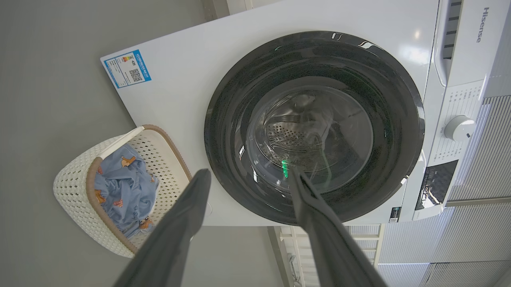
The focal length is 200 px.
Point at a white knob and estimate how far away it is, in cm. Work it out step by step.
Position in the image: (459, 127)
Endpoints: (453, 140), (466, 116)
Apparent size = sqrt((466 - 453)^2 + (140 - 116)^2) = 27 px
Physical size: about 5.2 cm
Distance from the camera = focal length * physical size / apparent size = 200 * 5.2 / 27 = 38.5 cm
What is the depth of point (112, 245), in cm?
36.3
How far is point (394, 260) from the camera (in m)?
1.918
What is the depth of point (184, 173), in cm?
53.4
